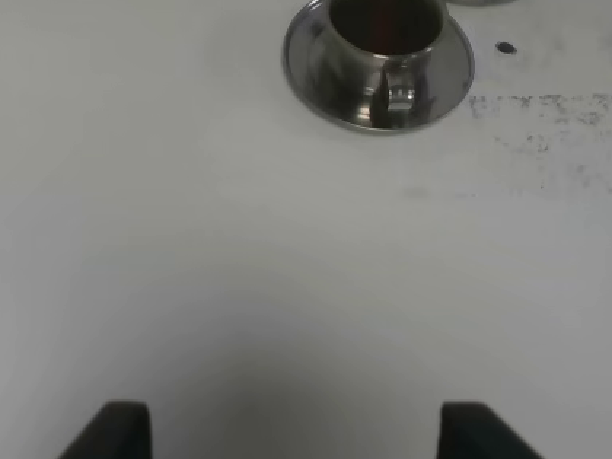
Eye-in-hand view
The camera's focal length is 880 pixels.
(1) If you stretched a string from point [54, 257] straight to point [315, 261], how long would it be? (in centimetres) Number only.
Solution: 11.6
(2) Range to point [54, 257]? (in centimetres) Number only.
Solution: 38.8
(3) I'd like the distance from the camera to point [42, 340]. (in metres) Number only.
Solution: 0.368
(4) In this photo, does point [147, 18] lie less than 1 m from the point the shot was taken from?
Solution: yes
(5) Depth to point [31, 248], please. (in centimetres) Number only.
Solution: 39.0
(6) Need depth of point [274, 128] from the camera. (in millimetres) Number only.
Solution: 435
